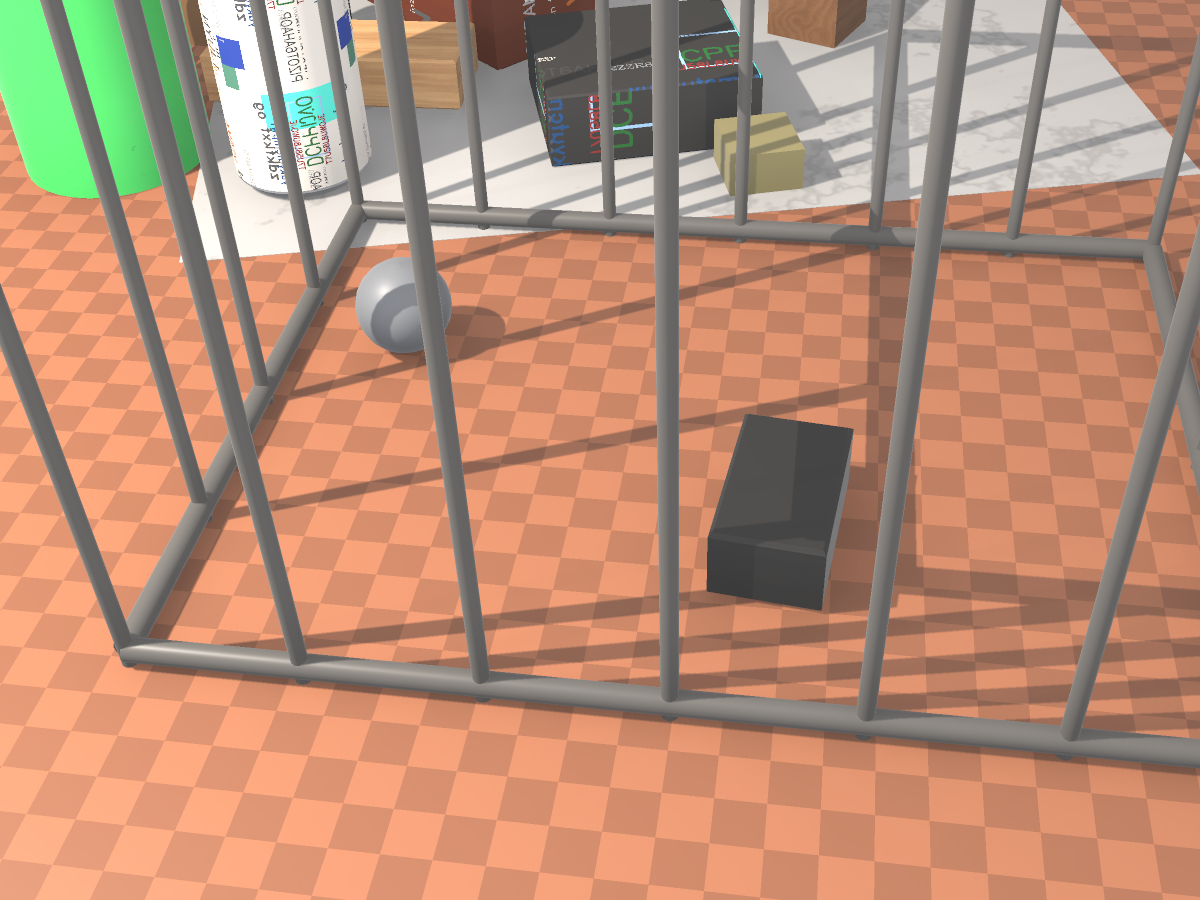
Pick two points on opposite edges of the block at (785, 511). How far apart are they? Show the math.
Real span ≈ 3.2 cm
Edges: (719, 498), (839, 522)
Span in pixels = √((839 − 719)² + (522 − 498)²) = 122 px
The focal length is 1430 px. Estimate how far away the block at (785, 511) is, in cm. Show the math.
Depth = focal length × real span / span in pixels = 1430 × 3.2 / 122 = 37.5 cm
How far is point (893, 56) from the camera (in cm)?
46.2
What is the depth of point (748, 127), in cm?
48.7
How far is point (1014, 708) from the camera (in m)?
0.354
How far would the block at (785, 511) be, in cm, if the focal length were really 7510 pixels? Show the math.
Depth = focal length × real span / span in pixels = 7510 × 3.2 / 122 = 197.0 cm
